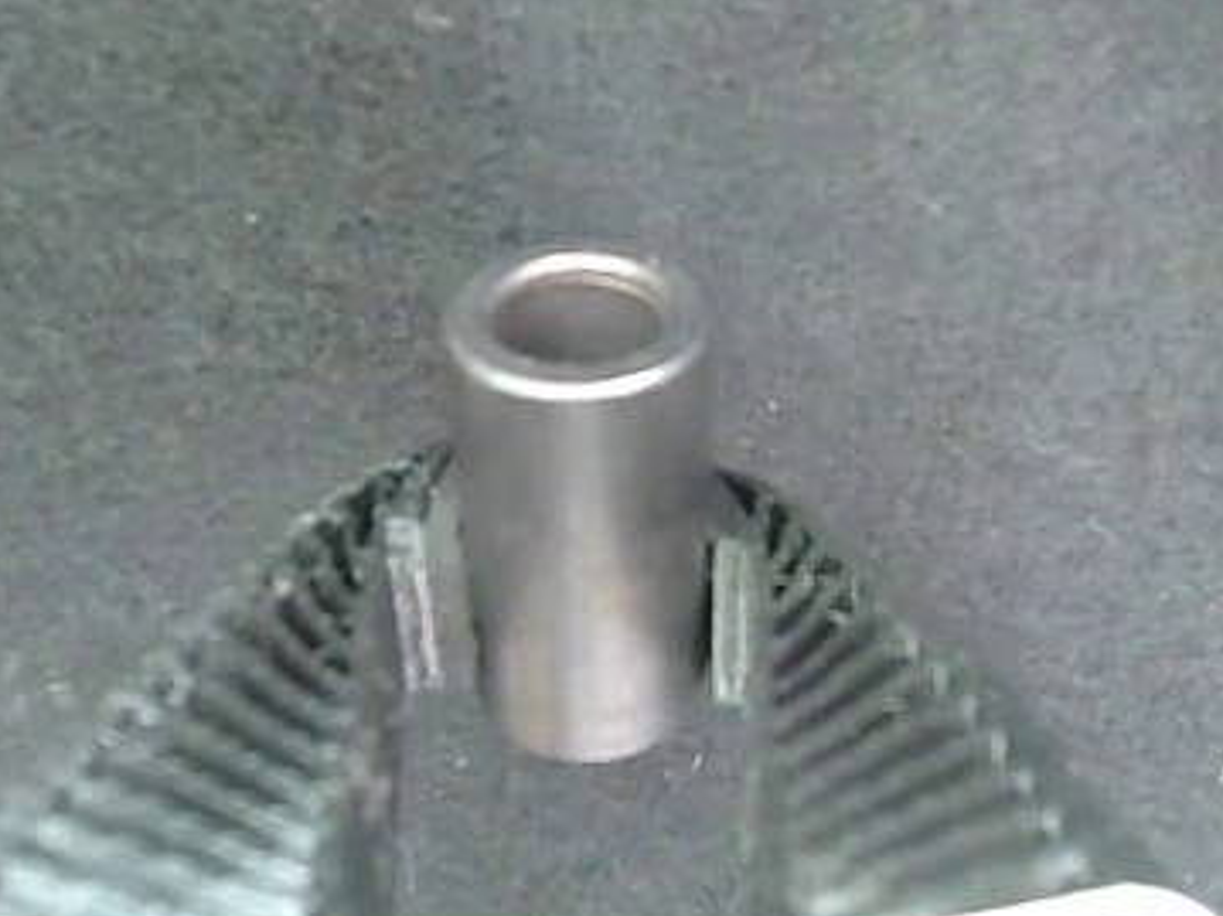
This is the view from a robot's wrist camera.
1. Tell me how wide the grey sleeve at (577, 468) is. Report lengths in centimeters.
roughly 2.0 cm
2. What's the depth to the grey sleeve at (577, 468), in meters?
Somewhere near 0.105 m.
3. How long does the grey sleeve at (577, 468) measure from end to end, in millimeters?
It's 39 mm long.
